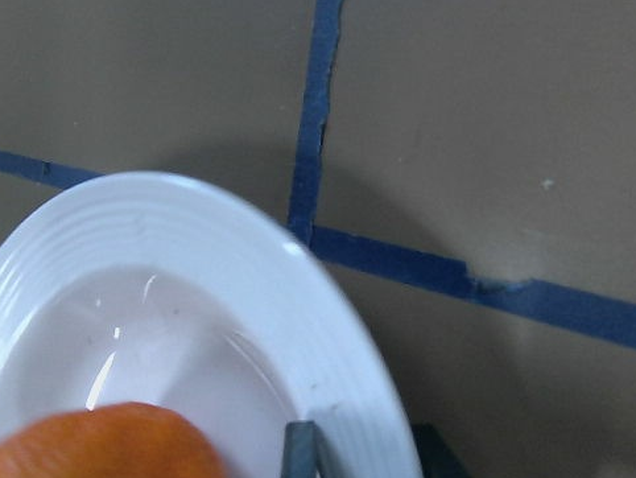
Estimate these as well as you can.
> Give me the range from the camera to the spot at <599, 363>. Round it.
Approximately 0.14 metres.
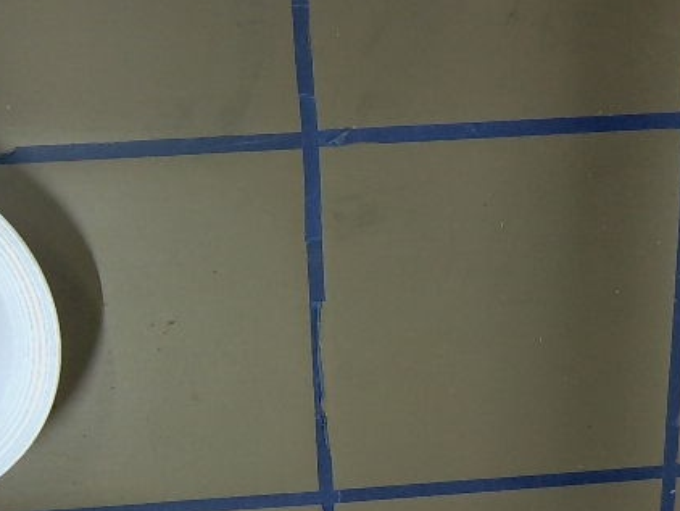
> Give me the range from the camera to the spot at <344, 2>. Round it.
Approximately 0.44 metres.
